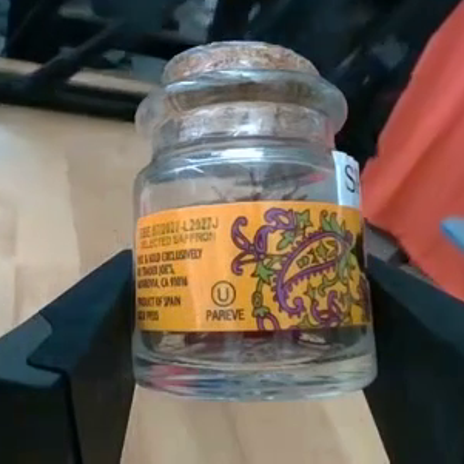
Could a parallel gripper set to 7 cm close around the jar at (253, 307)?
Yes.
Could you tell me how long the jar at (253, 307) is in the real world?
6.0 cm.
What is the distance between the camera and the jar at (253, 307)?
7.6 cm.
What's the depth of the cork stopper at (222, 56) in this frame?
9.1 cm.
